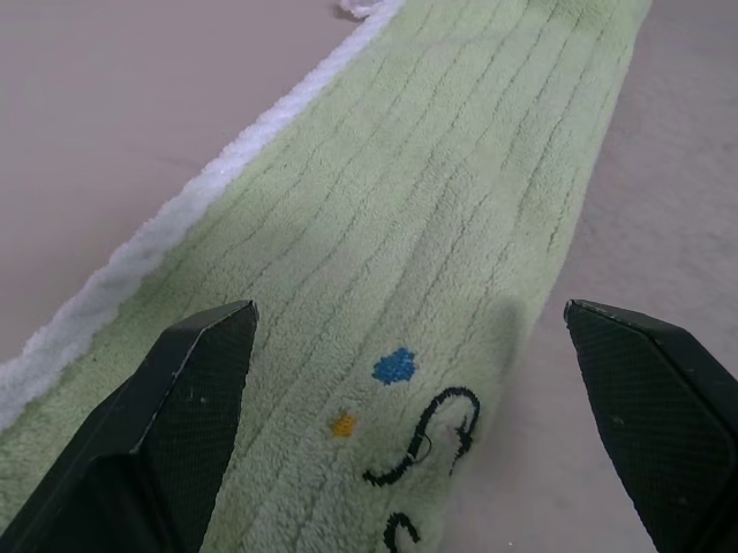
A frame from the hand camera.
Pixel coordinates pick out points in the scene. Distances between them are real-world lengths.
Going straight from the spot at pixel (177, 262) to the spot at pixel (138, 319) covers 1.9 centimetres.
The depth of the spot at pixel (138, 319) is 11.0 centimetres.
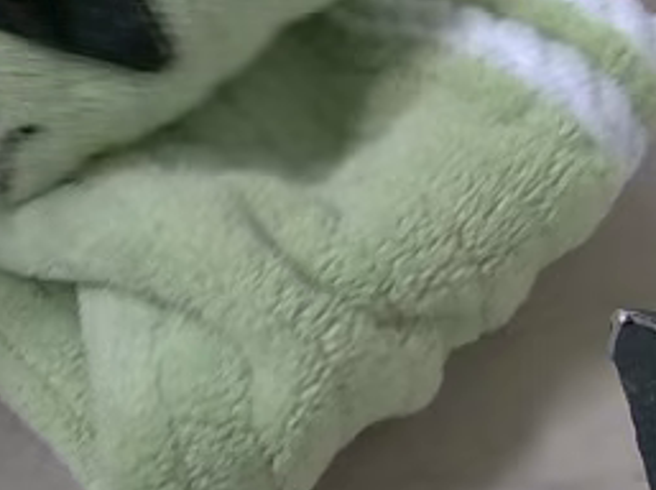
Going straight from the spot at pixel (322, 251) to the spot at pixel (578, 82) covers 5.0 centimetres.
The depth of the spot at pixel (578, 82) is 16.7 centimetres.
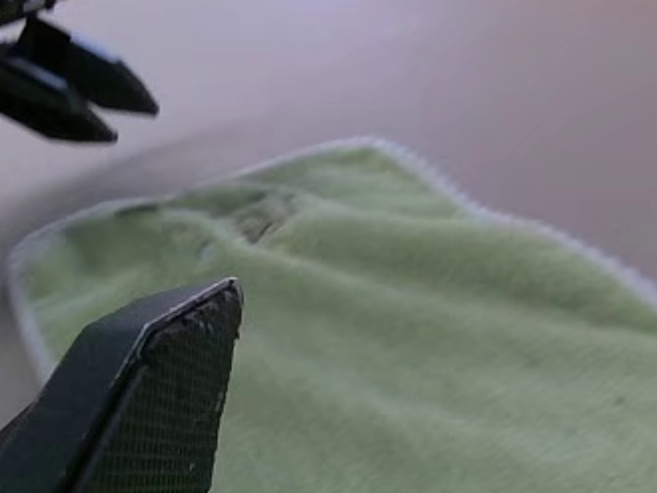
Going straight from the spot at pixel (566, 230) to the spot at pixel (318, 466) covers 17.4 centimetres.
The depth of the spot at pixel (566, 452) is 25.9 centimetres.
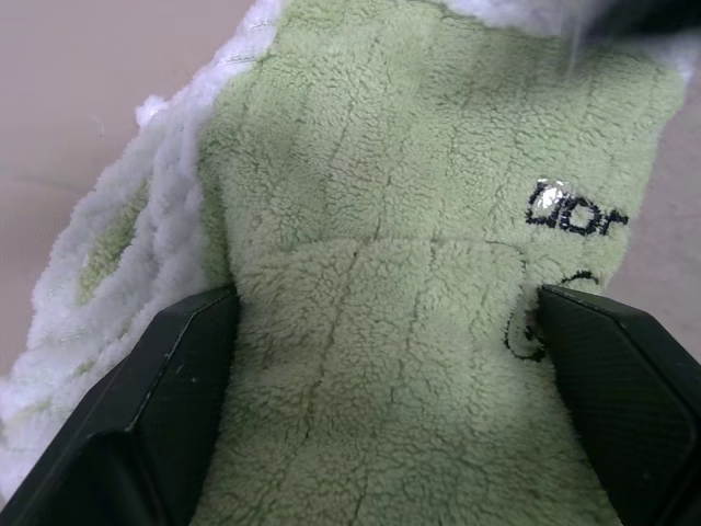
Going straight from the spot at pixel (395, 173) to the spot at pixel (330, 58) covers 3.1 centimetres.
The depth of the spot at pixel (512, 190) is 9.7 centimetres.
